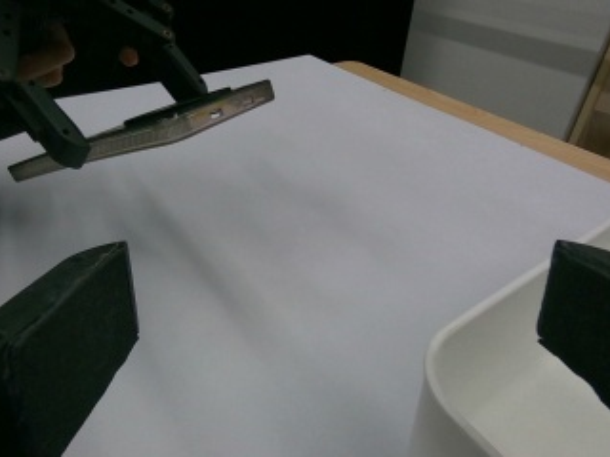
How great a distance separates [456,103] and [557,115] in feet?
3.476

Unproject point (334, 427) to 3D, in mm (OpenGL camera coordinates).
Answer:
(14, -95, -198)

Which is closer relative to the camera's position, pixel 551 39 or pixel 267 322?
pixel 267 322

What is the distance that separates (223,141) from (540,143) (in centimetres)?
36.6

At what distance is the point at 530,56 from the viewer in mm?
1403

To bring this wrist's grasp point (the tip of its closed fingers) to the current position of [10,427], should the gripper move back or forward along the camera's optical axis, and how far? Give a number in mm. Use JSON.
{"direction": "back", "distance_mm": 62}

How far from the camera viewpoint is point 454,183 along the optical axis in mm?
381

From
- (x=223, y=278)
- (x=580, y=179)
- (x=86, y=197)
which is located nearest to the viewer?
(x=223, y=278)

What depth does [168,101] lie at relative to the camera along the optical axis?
534 mm

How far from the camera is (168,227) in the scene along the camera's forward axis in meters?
0.324

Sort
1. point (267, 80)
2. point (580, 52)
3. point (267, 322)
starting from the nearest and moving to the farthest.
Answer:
point (267, 80) < point (267, 322) < point (580, 52)

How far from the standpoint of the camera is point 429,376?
0.387 feet

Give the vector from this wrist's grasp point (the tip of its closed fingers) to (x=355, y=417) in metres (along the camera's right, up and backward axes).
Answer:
(0.018, -0.086, -0.090)

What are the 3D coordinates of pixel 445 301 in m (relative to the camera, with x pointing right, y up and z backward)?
(0.089, -0.046, -0.263)

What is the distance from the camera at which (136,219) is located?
13.02 inches

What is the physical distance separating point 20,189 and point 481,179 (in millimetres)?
419

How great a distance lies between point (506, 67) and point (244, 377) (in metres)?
1.606

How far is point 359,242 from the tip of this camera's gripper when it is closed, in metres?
0.201

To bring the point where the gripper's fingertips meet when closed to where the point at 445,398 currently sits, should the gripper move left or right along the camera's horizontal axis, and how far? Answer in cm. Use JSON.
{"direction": "right", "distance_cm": 3.1}

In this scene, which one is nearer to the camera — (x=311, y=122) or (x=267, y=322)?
(x=267, y=322)

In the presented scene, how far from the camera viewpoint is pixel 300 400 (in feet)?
0.687

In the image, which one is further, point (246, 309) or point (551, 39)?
point (551, 39)

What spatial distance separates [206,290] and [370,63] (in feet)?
5.182

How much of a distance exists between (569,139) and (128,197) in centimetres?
151.8

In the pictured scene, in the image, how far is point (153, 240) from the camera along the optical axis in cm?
31.1

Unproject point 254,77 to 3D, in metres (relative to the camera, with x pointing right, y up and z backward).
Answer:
(-0.076, 0.229, -0.623)

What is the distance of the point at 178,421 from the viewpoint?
200 mm
